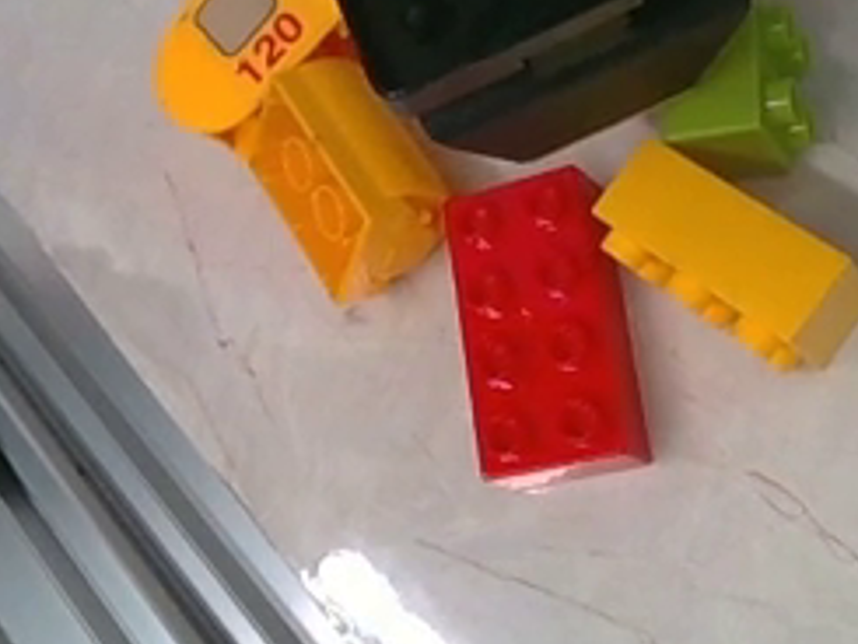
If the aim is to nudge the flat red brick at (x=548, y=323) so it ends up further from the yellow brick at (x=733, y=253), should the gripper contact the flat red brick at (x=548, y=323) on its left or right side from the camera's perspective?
right
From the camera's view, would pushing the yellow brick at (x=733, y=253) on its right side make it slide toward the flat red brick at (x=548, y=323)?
yes
